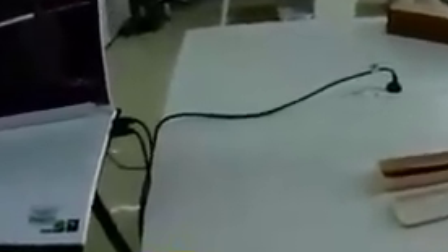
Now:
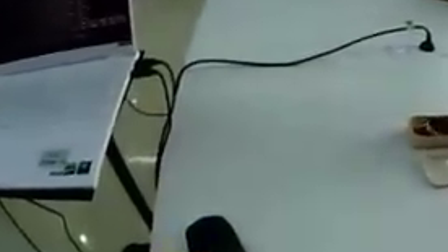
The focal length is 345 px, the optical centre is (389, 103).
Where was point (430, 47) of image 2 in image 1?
[397, 89]
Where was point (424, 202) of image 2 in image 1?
[397, 241]
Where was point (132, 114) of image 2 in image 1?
[113, 169]
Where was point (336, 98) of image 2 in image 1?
[308, 146]
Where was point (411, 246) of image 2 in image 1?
out of view
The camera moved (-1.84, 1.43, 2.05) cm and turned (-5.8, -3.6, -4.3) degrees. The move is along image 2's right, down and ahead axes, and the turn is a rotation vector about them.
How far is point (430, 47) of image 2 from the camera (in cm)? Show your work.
Match in image 1: (397, 89)
Lens distortion: small
Corrected for the turn = (397, 89) rotated by (5.8, 3.6, 4.3) degrees = (421, 55)
Disparity in x = 421 - 430 = -9 px, too small to triangulate
Depth ≈ 78.6 cm
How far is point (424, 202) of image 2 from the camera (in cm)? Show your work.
Match in image 1: (397, 241)
Lens distortion: too large to triangulate
Depth ≈ 43.9 cm
